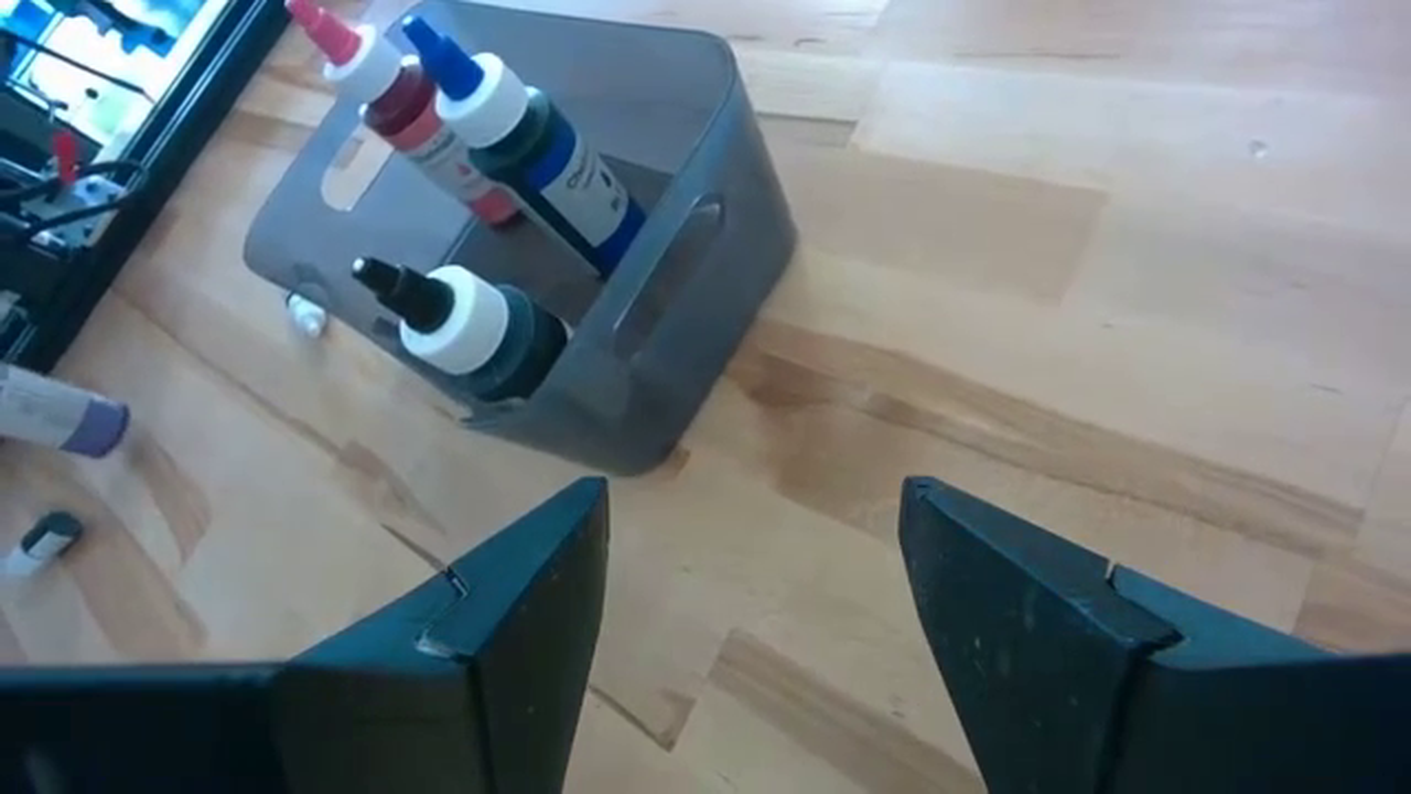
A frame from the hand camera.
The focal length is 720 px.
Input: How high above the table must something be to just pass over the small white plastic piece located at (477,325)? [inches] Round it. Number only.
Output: 4
